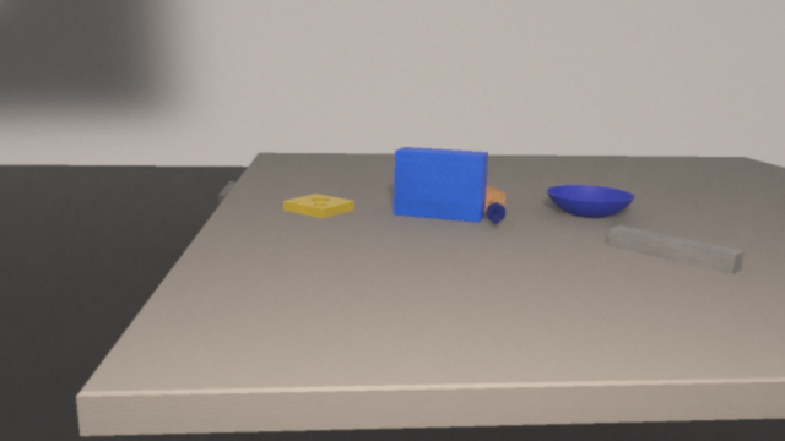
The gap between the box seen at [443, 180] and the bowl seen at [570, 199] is 0.085 m.
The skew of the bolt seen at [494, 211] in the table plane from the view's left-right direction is 82°.
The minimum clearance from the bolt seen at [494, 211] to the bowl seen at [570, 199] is 0.072 m.
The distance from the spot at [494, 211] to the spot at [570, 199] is 0.102 m.
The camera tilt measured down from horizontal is 14°.
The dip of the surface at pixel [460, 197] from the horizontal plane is 90°.
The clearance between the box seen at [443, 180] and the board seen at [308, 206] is 0.055 m.
